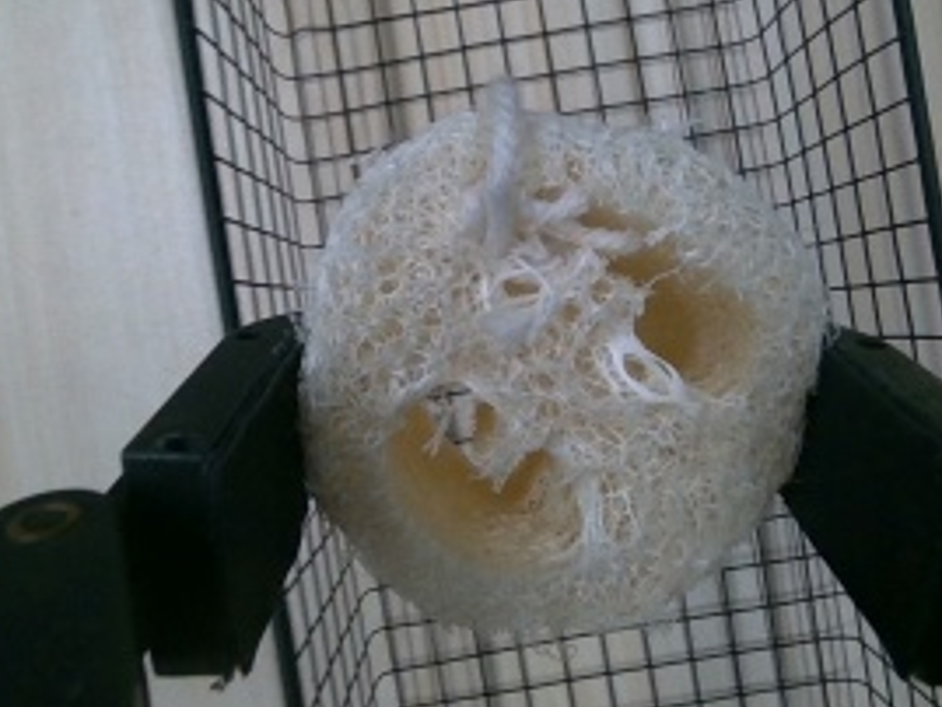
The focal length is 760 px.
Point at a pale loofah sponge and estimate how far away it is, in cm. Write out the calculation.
Pixel: (569, 316)
Opposite edges: (473, 625), (627, 131)
Apparent size = sqrt((627 - 473)**2 + (625 - 131)**2) = 517 px
Real size ~ 5.0 cm
Distance = focal length * real size / apparent size = 760 * 5.0 / 517 = 7.4 cm
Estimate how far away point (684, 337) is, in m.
0.074
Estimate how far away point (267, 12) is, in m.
0.233
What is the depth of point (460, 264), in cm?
6.8
